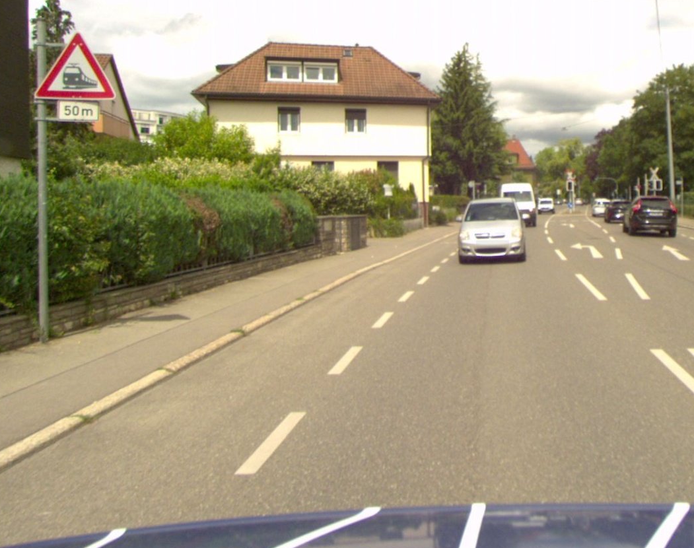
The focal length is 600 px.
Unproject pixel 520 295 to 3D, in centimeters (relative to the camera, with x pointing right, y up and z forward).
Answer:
(302, -39, 1005)

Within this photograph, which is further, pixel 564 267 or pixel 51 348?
pixel 564 267

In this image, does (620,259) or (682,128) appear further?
(682,128)

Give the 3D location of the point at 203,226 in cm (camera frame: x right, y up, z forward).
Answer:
(-231, 87, 1117)

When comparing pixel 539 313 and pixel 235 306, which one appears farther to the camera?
pixel 235 306

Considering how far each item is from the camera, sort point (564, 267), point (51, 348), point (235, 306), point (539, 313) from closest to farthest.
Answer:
point (51, 348) < point (539, 313) < point (235, 306) < point (564, 267)

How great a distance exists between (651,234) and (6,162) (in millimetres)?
22182

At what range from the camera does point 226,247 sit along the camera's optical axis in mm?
11899

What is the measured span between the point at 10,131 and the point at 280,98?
17.2m

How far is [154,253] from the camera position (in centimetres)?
962

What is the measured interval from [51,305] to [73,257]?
1.91ft

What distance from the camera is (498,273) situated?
1309 centimetres

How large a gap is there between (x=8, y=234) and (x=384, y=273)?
338 inches

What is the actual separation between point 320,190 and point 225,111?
1011 centimetres

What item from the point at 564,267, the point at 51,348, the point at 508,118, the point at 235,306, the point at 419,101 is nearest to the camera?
the point at 51,348

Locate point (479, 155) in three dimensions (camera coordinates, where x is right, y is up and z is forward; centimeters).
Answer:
(1238, 1084, 5342)

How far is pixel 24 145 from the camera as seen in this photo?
1654 centimetres

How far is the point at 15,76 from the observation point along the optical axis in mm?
15978

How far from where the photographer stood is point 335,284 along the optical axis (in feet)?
40.6

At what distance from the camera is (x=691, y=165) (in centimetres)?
6289

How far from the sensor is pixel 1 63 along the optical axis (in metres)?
15.3

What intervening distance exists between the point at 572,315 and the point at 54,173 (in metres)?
20.0

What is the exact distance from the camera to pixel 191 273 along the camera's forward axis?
36.3ft
